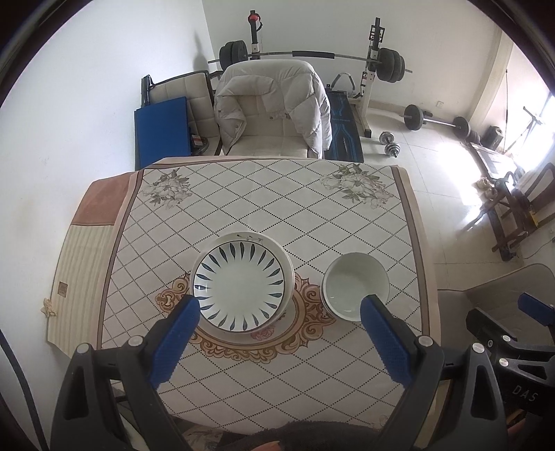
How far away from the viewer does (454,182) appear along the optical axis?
1380 millimetres

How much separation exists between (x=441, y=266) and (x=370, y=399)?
3.907 feet

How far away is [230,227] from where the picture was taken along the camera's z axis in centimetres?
48.2

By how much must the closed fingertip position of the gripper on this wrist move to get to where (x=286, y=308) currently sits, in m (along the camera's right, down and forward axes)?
(0.016, 0.106, 0.265)

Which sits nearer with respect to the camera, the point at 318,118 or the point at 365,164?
the point at 365,164

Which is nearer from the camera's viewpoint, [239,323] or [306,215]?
[239,323]

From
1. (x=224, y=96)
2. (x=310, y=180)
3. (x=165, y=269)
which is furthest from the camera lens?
(x=224, y=96)

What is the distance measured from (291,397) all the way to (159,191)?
62.4 cm

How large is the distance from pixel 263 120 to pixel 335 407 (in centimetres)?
114.5

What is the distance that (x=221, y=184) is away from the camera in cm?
54.1

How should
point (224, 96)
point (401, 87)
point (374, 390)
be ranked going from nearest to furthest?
point (374, 390) < point (224, 96) < point (401, 87)

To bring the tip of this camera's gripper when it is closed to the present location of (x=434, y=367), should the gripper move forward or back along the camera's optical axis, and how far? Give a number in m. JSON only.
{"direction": "back", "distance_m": 0.079}

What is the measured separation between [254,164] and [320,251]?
0.996 ft

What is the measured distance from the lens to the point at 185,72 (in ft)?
3.713

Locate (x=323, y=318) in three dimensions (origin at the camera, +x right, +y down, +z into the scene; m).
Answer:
(0.087, 0.160, 0.382)

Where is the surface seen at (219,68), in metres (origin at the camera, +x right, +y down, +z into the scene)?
(-0.582, -1.665, 1.570)

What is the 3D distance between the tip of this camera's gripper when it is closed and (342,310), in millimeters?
270

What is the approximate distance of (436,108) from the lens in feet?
5.308

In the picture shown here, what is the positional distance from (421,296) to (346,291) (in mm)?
193

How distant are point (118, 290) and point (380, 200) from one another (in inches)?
28.06

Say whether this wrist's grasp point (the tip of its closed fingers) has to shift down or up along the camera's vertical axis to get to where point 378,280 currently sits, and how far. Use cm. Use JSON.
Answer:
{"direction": "down", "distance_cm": 4.2}

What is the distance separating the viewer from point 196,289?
14.94 inches

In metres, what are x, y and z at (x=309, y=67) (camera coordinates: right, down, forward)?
(0.139, -0.743, 0.717)

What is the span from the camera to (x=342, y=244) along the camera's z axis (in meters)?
0.447

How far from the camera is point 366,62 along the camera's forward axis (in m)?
1.345

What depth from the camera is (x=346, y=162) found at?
549 millimetres

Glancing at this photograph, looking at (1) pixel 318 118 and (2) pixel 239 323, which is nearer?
(2) pixel 239 323
